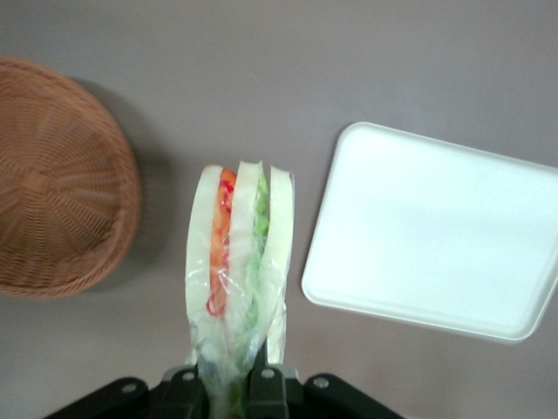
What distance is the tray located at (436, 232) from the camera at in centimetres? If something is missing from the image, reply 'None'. The distance between the lens and the tray located at (436, 232) is 48.9 cm.
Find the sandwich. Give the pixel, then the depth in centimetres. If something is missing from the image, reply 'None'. (240, 254), 13.1 cm
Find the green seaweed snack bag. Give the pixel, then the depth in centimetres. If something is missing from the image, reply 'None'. None
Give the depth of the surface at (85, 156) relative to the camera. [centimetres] The estimated depth of the surface at (85, 156) from the camera is 43.6 cm.
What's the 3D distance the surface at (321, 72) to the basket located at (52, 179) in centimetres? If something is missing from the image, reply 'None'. The surface at (321, 72) and the basket located at (52, 179) sit about 37.8 cm from each other.
